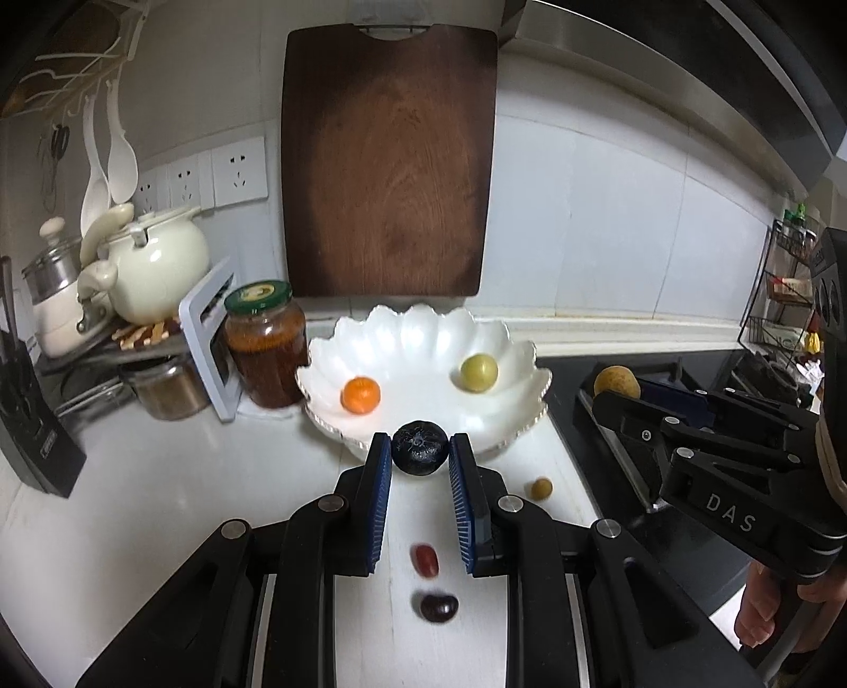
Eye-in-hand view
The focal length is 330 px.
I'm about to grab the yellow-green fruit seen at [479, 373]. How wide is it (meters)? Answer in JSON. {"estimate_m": 0.047}
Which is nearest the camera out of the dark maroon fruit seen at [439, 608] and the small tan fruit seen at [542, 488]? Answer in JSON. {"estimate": "dark maroon fruit"}
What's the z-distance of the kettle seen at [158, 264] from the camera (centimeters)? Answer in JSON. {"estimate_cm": 27.0}
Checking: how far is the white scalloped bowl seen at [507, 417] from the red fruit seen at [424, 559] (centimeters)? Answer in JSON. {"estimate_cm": 18.9}
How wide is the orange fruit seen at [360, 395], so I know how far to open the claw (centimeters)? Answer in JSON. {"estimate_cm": 4.7}
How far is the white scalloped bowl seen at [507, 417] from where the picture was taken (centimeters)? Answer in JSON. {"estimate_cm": 36.0}
